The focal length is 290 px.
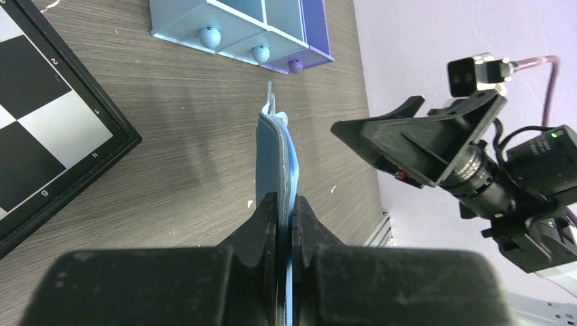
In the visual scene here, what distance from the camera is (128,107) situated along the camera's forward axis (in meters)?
0.231

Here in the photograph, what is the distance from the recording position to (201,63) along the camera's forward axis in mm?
299

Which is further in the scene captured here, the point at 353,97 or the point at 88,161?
the point at 353,97

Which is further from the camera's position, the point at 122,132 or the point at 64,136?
the point at 122,132

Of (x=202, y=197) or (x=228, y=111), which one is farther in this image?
(x=228, y=111)

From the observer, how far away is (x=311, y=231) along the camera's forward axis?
94 millimetres

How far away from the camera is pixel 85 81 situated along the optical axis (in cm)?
18.7

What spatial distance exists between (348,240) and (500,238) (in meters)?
0.287

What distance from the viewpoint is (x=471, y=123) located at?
252 millimetres

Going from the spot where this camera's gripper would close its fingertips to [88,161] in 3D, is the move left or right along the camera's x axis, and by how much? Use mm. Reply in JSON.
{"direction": "left", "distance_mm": 124}

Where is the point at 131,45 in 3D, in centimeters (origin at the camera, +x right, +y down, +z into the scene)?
(-12.8, -9.6, 23.8)

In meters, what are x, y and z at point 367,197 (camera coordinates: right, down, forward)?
(0.185, 0.081, 0.693)

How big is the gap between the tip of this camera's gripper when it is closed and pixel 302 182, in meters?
0.300

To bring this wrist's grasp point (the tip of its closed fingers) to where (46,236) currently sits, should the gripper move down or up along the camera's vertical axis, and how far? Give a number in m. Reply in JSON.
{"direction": "down", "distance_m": 0.027}

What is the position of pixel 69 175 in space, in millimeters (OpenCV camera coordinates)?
(-133, 7, 176)

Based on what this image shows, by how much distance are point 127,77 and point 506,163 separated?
0.366 meters

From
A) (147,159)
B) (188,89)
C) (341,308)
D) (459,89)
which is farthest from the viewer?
(459,89)

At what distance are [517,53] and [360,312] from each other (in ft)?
2.566

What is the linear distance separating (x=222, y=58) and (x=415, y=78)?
0.551m

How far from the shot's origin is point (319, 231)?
0.309 ft

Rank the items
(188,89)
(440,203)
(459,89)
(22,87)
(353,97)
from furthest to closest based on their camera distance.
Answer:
(440,203), (353,97), (459,89), (188,89), (22,87)

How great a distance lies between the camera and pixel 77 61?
0.607ft

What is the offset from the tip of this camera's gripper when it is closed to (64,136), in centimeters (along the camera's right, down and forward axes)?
(-13.2, -3.5, 2.6)

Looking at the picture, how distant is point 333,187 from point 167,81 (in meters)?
0.354

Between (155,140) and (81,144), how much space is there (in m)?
0.068

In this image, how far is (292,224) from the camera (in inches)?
4.13

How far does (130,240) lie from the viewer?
22.4 centimetres
